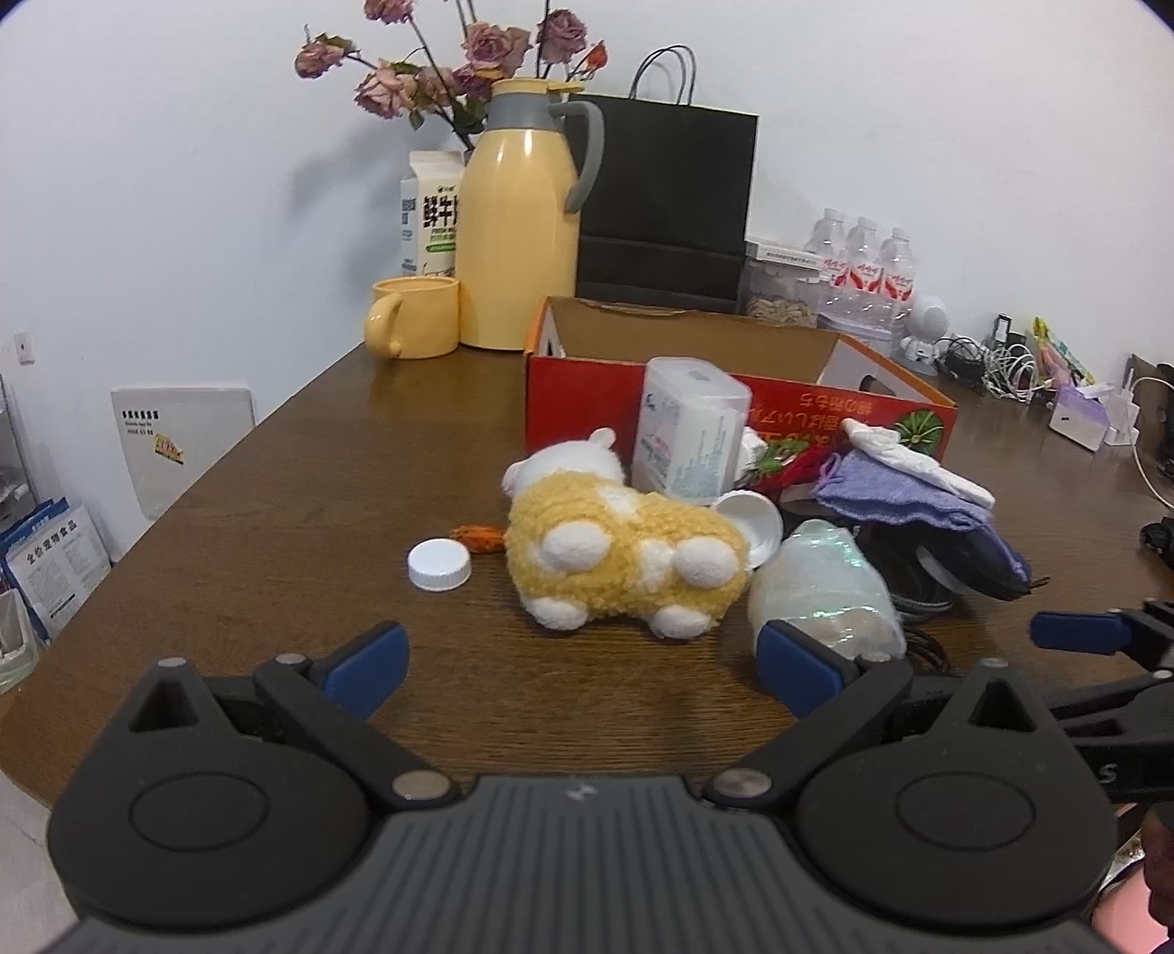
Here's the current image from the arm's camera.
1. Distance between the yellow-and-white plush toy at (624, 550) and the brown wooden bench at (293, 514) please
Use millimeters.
About 198 mm
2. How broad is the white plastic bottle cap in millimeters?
About 30 mm
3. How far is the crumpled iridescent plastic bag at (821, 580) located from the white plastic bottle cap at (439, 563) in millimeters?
About 165 mm
